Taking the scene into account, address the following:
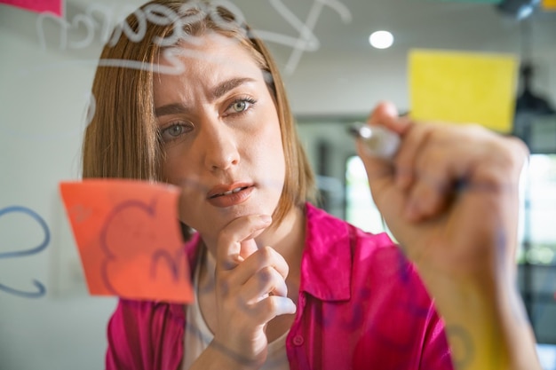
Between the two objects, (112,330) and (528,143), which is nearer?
(528,143)

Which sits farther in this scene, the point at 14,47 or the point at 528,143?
the point at 14,47

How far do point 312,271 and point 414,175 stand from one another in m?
0.15

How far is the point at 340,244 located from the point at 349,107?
13 centimetres

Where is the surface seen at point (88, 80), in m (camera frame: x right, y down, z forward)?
(-0.18, -0.10, 0.51)

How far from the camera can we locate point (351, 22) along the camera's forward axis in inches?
19.1

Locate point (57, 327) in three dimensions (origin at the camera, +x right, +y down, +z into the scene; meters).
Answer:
(-0.23, 0.15, 0.55)

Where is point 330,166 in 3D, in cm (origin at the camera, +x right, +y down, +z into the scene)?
(5, -2, 49)

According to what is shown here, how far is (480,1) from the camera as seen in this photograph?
0.48m

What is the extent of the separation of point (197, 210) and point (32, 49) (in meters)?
0.24

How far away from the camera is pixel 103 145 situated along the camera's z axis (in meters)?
0.50

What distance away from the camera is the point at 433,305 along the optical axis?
45cm

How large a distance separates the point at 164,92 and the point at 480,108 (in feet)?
0.90

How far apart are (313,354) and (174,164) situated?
215 mm

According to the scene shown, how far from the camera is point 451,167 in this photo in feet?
1.28

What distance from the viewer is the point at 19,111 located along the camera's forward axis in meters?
0.54

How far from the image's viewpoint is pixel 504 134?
43 centimetres

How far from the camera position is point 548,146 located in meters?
0.46

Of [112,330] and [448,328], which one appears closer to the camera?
[448,328]

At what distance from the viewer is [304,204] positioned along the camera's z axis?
0.51m

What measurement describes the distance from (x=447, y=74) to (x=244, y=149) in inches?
7.4
